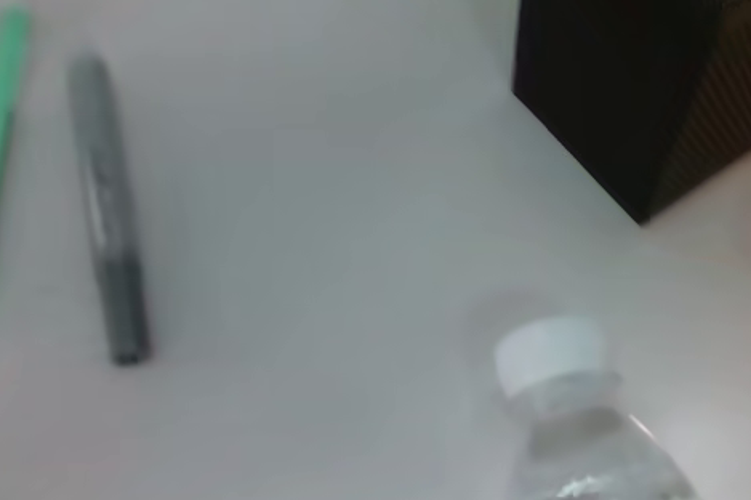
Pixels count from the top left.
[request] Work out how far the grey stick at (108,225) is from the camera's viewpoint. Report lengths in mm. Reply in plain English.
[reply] The grey stick at (108,225) is at a depth of 312mm.
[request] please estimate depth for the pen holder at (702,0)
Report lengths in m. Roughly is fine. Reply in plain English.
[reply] The pen holder at (702,0) appears at a camera distance of 0.23m.
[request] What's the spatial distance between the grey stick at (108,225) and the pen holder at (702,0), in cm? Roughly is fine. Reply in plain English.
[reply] The distance separating the grey stick at (108,225) and the pen holder at (702,0) is roughly 20cm.
